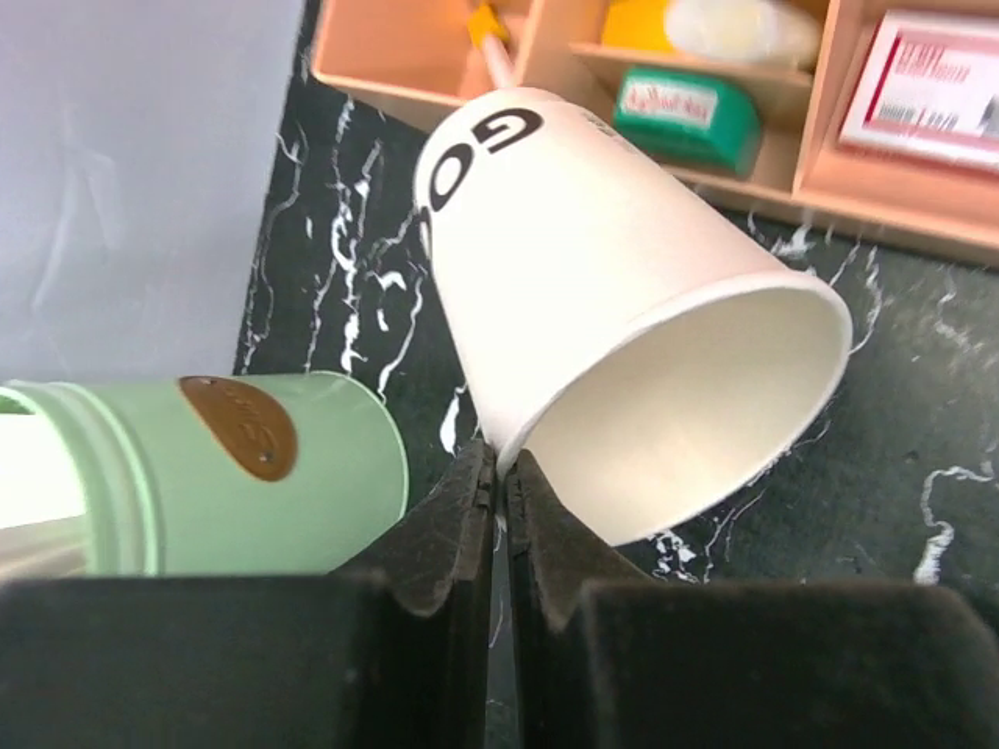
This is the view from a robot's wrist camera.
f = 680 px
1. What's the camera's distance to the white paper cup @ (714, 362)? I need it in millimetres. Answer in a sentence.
The white paper cup @ (714, 362) appears at a camera distance of 181 mm.
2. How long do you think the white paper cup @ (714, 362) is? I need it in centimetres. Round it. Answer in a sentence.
The actual length of the white paper cup @ (714, 362) is close to 12 cm.
